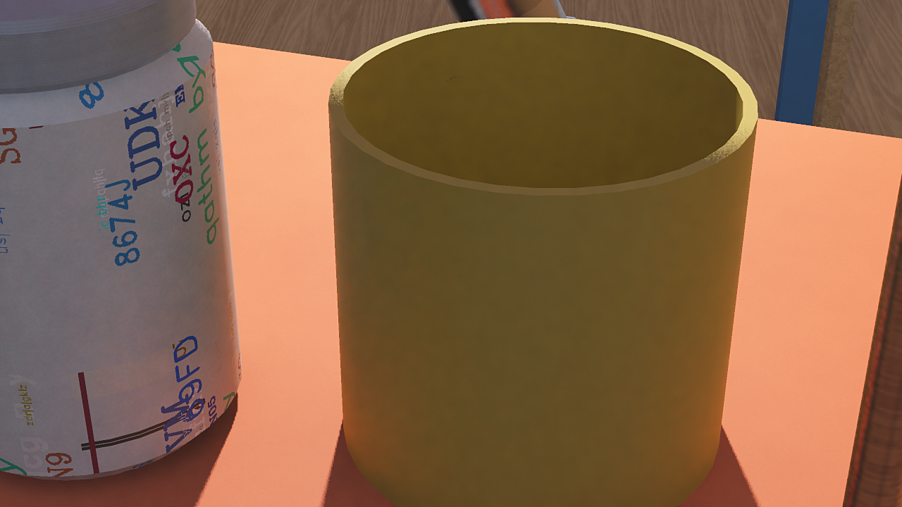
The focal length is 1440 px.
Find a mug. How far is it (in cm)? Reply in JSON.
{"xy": [537, 284], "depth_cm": 27.9}
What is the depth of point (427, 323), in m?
0.292
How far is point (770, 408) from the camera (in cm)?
35.5
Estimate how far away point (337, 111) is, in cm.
30.1
